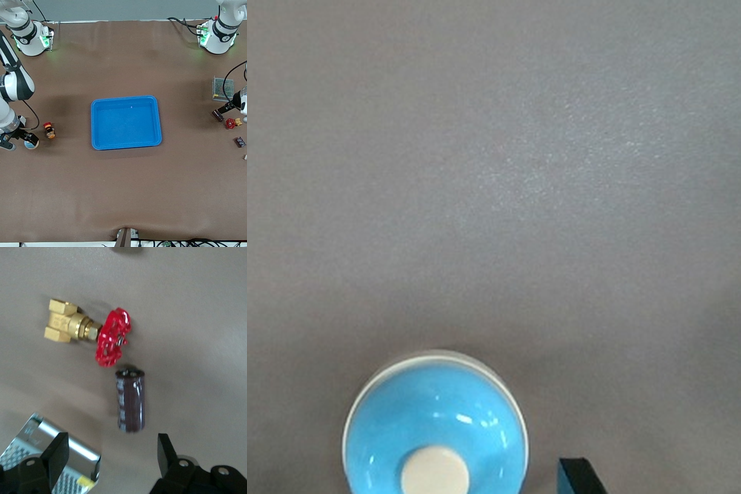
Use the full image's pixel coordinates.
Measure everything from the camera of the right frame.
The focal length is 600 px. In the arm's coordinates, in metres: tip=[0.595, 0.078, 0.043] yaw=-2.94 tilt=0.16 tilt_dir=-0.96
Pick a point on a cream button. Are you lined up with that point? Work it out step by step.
Cream button: pixel (434, 476)
Going straight down, the gripper lands at: (388, 454)
Error right in the picture ~ 0.014 m
Error up in the picture ~ -0.006 m
Picture right, in the arm's axes = (cos(yaw), sin(yaw)) = (cos(-2.94), sin(-2.94)) = (-0.980, -0.200)
Picture up, in the arm's axes = (-sin(yaw), cos(yaw)) = (0.200, -0.980)
Move = error right * picture right + error up * picture up = 0.014 * (-0.980, -0.200) + (-0.006) * (0.200, -0.980) = (-0.015, 0.003) m
New position = tip + move = (0.595, 0.078) + (-0.015, 0.003) = (0.580, 0.081) m
Distance to move = sqrt((-0.015)**2 + 0.003**2) = 0.015 m
Lined up (within 0.02 m)? 0.015 < 0.02, so yes
